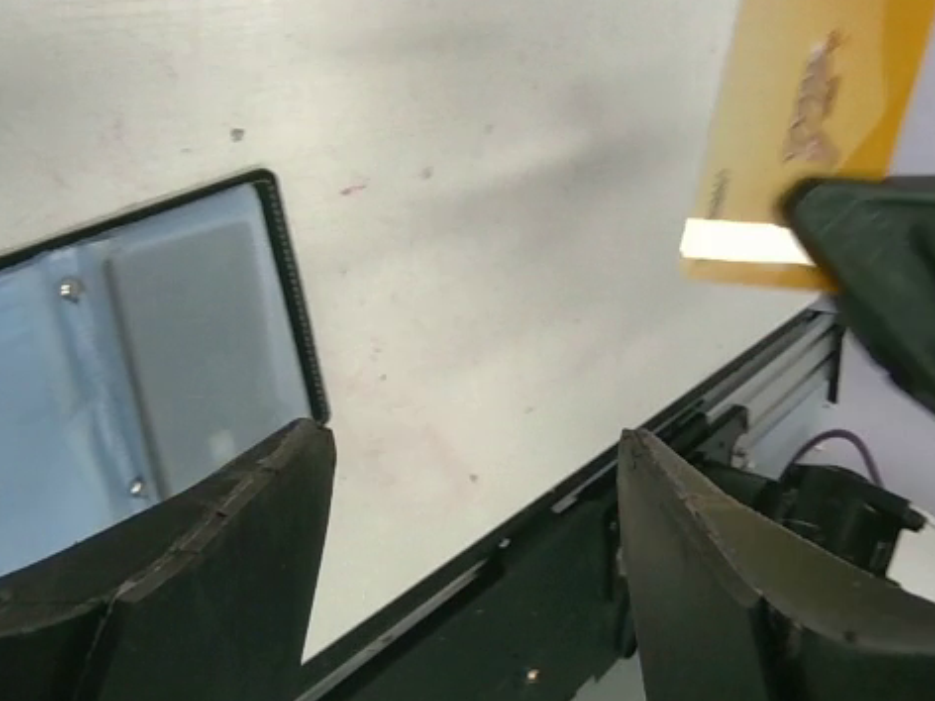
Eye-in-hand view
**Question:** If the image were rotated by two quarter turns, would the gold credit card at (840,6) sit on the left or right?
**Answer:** left

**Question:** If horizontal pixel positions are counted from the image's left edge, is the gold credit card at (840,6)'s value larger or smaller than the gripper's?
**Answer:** larger

